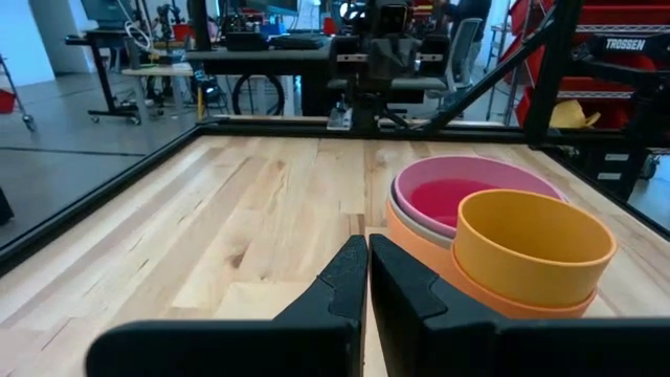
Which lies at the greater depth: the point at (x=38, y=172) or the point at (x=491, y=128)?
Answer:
The point at (x=38, y=172) is further away.
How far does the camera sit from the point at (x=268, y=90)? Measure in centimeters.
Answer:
The camera is 194.6 cm from the point at (x=268, y=90).
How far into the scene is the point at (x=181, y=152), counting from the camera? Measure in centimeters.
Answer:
It's about 66.3 cm away.
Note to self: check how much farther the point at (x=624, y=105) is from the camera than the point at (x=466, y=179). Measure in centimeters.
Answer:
168.0 cm behind.
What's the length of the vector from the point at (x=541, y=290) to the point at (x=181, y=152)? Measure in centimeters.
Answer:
Just about 65.5 cm.
